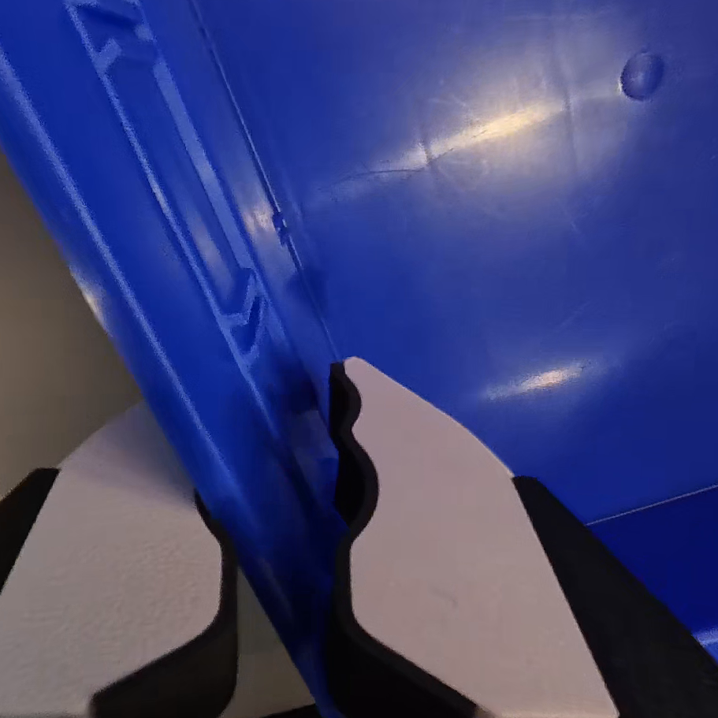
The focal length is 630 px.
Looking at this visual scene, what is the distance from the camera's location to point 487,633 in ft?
0.234

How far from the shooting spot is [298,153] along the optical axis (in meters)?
0.159

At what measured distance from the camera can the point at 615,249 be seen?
17.9 centimetres

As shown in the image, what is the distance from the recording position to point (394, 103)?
0.158 meters

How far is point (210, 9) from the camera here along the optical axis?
5.71 inches

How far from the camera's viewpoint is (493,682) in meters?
0.066

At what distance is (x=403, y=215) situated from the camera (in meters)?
0.169

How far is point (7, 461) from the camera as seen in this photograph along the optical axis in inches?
7.40

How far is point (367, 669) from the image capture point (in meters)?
0.068
